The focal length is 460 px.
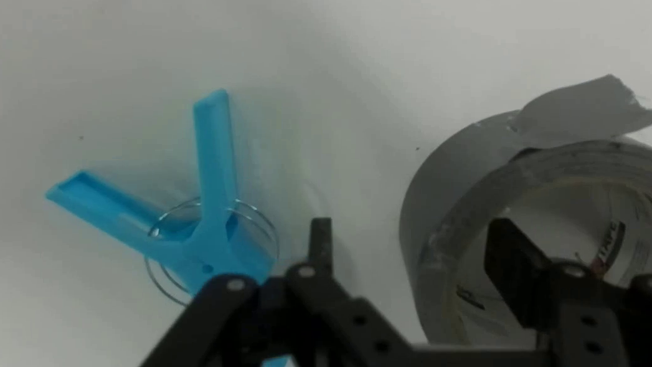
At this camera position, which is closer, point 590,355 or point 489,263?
point 590,355

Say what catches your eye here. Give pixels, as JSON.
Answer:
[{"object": "tape", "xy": [453, 165]}]

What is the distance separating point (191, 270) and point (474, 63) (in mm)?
140

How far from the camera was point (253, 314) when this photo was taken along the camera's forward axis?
0.113 metres

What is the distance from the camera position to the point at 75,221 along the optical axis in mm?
204

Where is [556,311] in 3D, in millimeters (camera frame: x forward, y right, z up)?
(99, 50, -27)

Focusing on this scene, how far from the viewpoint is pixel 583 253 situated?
8.05 inches

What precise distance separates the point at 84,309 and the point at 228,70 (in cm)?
13.8

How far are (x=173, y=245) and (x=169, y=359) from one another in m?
0.102

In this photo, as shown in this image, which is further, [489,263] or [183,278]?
[183,278]

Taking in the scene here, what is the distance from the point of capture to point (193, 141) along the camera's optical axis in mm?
188

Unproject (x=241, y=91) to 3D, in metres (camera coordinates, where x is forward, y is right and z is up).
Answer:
(0.180, -0.033, 0.036)

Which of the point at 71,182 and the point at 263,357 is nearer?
the point at 263,357

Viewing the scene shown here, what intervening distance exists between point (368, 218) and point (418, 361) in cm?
11.8

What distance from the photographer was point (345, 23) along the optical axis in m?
0.170

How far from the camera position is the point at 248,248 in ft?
0.644

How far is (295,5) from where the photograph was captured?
0.553ft

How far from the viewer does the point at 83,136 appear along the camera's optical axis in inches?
7.43
